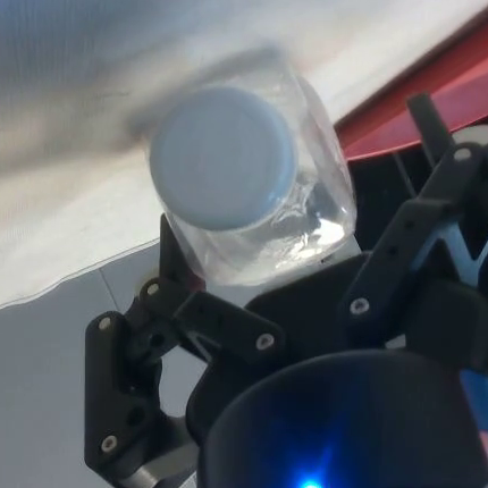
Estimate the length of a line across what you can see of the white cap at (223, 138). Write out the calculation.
Actual size ≈ 3.5 cm
Endpoints: (223, 87), (223, 229)
Size in pixels = 229 − 87 = 142 px
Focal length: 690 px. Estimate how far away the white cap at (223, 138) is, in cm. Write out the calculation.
Distance from the camera = focal length × actual size ÷ size in pixels = 690 × 3.5 ÷ 142 = 17.0 cm
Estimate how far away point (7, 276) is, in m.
0.462
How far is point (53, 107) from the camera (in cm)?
17.2
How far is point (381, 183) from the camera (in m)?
2.170
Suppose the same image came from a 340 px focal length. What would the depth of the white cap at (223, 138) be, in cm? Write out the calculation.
Distance from the camera = focal length × actual size ÷ size in pixels = 340 × 3.5 ÷ 142 = 8.4 cm
